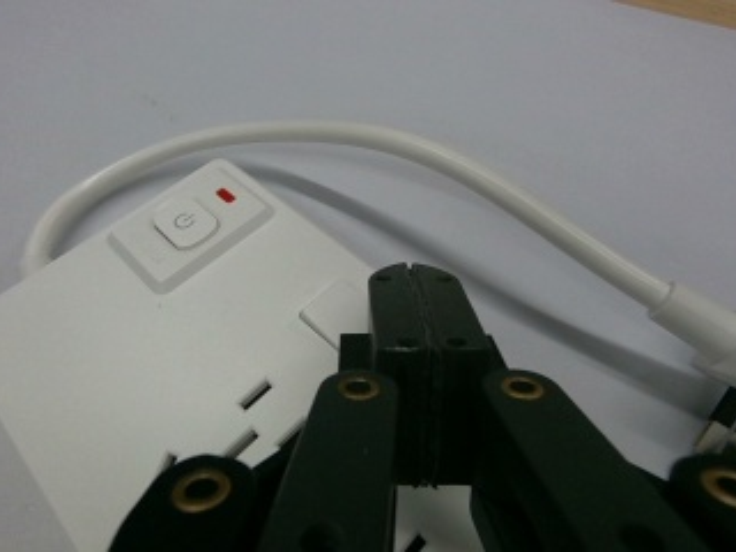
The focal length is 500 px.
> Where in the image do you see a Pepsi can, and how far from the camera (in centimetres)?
Not in view.
> Please report the distance between the lens and the point at [688, 97]. Use centimetres.
20.1
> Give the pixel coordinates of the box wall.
No box wall in this image.
> Estimate how far the point at [654, 44] lies from the small red light at [224, 198] in the physical scene. Use centimetres.
20.5
> Depth reading at the point at [54, 350], in centimetres?
11.5
